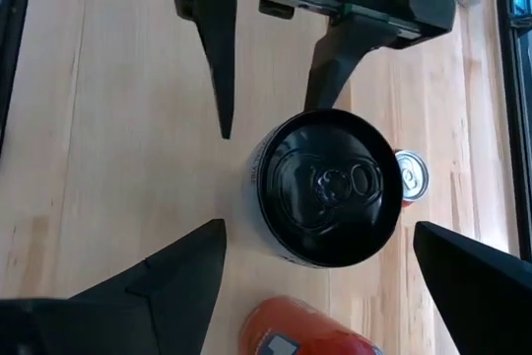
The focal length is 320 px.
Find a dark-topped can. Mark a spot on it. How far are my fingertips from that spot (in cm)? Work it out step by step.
Where the fingertips would meet: pixel (329, 232), depth ~ 10.9 cm
Dark-topped can: pixel (324, 197), depth ~ 11.1 cm
Ahead = object depth - fingertip depth = 11.1 - 10.9 = 0.2 cm
Right of the fingertips ~ -0.1 cm
Down from the fingertips ~ -1.2 cm
Straight-line distance = sqrt(ahead**2 + right**2 + down**2) = sqrt(0.2**2 + (-0.1)**2 + (-1.2)**2) = 1.2 cm
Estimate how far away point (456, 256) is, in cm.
8.3
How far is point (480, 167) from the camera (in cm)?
53.8
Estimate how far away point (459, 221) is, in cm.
50.6
